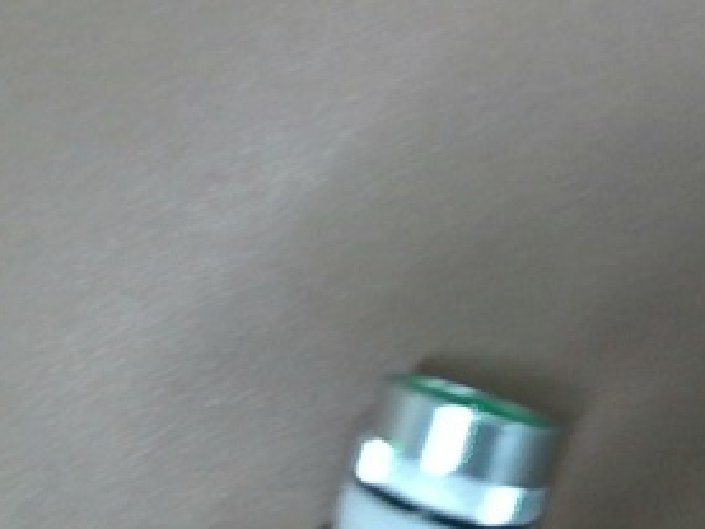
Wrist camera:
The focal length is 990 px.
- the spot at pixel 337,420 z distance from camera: 16.0 cm
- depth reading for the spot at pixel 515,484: 13.4 cm
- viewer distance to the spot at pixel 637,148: 15.5 cm
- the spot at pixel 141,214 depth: 16.4 cm
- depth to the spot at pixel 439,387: 15.0 cm
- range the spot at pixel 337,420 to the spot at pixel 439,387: 2.0 cm
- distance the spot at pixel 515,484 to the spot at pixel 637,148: 5.8 cm
